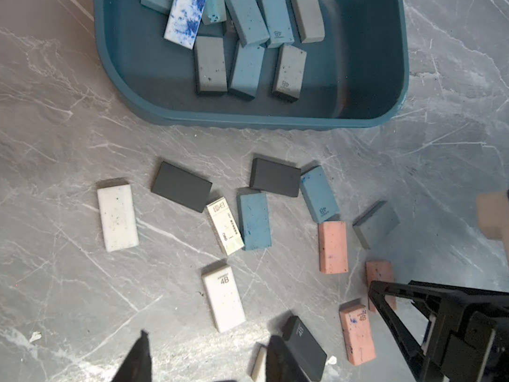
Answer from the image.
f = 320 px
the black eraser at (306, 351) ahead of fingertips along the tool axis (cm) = 11.2
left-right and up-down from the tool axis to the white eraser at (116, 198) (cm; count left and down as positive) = (7.1, 3.3)
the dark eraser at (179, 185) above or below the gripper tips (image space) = above
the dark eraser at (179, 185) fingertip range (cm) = 16.4
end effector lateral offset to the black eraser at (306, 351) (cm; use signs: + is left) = -8.1
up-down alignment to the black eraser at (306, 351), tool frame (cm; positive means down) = 15.5
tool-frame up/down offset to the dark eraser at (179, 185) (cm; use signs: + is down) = 3.2
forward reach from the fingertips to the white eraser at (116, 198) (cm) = 14.1
